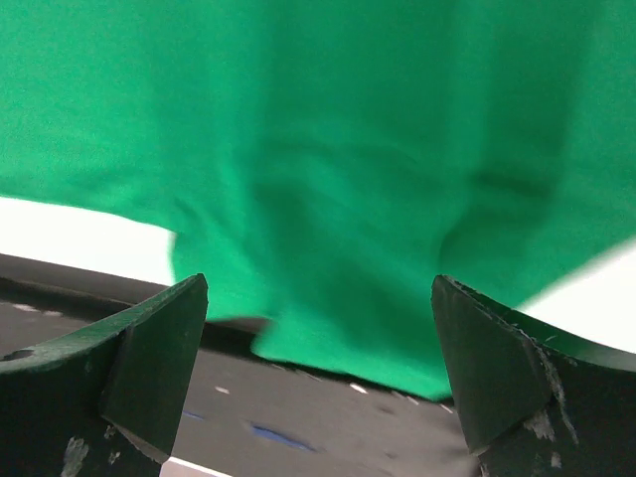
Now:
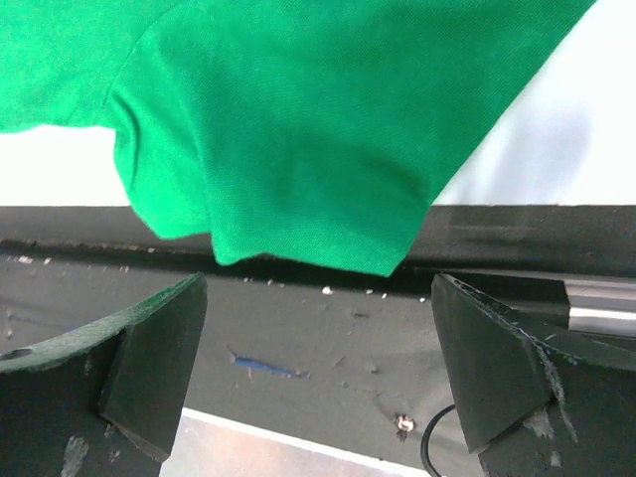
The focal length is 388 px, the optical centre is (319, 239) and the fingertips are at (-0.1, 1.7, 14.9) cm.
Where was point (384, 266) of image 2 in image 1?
[424, 389]
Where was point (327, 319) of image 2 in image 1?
[351, 409]
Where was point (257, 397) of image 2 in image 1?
[267, 462]
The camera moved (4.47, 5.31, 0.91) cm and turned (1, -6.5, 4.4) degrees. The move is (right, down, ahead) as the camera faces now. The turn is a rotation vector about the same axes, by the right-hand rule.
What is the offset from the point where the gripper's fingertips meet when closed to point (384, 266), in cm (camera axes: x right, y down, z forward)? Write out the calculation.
Match in image 1: (424, 389)
Lens distortion: small
Without the rotation = (424, 389) rotated by (-1, 6.5, -4.4) degrees = (486, 392)
Disparity in y = 392 − 266 = 126 px
Pixels from centre = 392 − 239 = 153 px
Depth = (focal length × move down − pixels from centre × move ahead) / disparity = (388 × 5.31 − 153 × 0.91) / 126 = (2060.28 − 139.23) / 126 = 1921.05 / 126 = 15.2 cm
Right of the camera = (x − centre x) × depth / focal length = (384 − 319) × 15.2 / 388 = 2.5 cm
Down from the camera = (y − centre y) × depth / focal length = (266 − 239) × 15.2 / 388 = 1.1 cm
From the fingertips = (right, down, depth) − fingertips = (2.5, 1.1, 15.2) − (-0.1, 1.7, 14.9) = (2.6, -0.6, 0.3) cm
Would closing now pinch that exact spot? maybe
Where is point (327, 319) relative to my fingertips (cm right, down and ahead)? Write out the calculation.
Match in image 1: (351, 409)
Lens distortion: small
Without the rotation = (351, 409) rotated by (-1, 6.5, -4.4) degrees = (410, 416)
Disparity in y = 416 − 319 = 97 px
Pixels from centre = 416 − 239 = 177 px
Depth = (focal length × move down − pixels from centre × move ahead) / disparity = (388 × 5.31 − 177 × 0.91) / 97 = (2060.28 − 161.07) / 97 = 1899.21 / 97 = 19.6 cm
Right of the camera = (x − centre x) × depth / focal length = (327 − 319) × 19.6 / 388 = 0.4 cm
Down from the camera = (y − centre y) × depth / focal length = (319 − 239) × 19.6 / 388 = 4.0 cm
From the fingertips = (right, down, depth) − fingertips = (0.4, 4.0, 19.6) − (-0.1, 1.7, 14.9) = (0.5, 2.3, 4.7) cm
Would closing now pinch that exact spot? no
